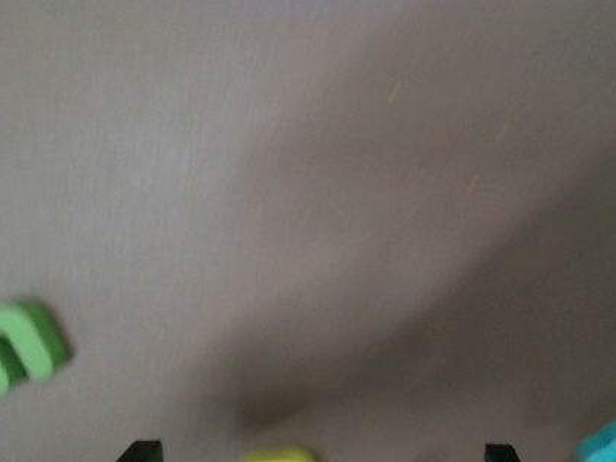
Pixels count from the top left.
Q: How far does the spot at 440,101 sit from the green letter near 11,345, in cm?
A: roughly 14.7 centimetres
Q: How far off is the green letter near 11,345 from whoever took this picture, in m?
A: roughly 0.181 metres
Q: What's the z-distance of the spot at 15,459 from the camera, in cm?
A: roughly 19.1 centimetres
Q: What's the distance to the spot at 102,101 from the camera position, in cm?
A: roughly 17.1 centimetres
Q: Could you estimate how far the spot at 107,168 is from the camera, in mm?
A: roughly 174 millimetres
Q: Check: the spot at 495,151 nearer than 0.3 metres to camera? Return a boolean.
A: true
